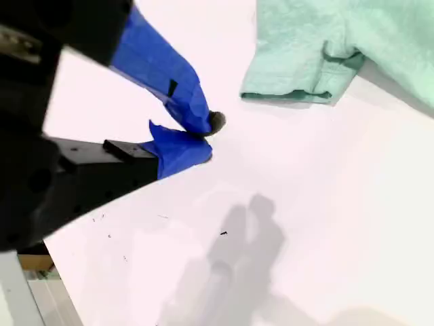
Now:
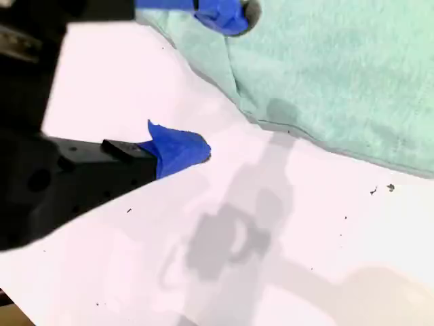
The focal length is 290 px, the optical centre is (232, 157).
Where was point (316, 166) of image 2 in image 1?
out of view
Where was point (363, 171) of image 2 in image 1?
out of view
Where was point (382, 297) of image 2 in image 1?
out of view
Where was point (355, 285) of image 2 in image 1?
out of view
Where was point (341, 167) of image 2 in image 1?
out of view
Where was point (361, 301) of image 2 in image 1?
out of view
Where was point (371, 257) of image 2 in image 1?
out of view
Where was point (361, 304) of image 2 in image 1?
out of view
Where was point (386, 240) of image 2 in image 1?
out of view
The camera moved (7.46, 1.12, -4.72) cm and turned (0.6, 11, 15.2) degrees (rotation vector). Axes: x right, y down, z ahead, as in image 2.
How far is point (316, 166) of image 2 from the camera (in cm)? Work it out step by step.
Same point in image 1: out of view, so can't triangulate
Estimated depth ≈ 16.9 cm
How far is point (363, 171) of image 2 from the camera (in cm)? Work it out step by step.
Same point in image 1: out of view, so can't triangulate
Estimated depth ≈ 15.9 cm
